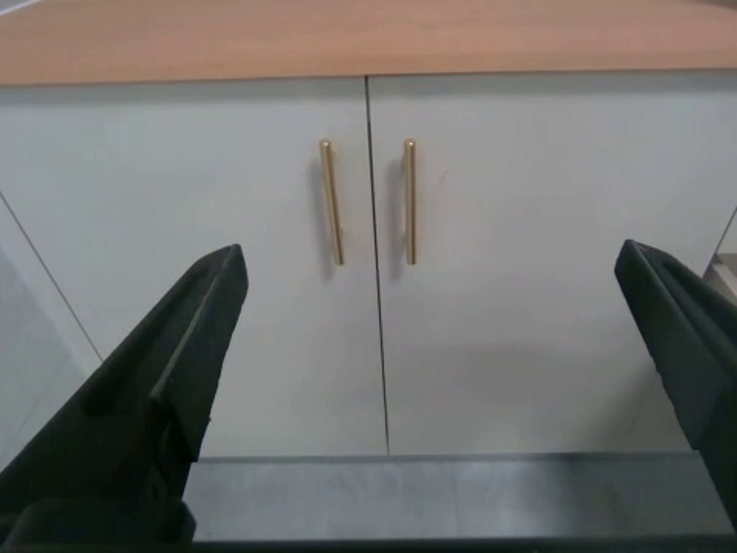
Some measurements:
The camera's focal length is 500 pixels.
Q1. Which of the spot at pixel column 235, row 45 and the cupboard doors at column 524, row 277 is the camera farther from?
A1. Probably the cupboard doors at column 524, row 277.

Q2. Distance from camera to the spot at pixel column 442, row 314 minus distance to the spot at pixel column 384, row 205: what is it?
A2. 10.8 cm, approximately.

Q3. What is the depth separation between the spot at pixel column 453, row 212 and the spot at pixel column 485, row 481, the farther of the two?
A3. by 39.6 cm

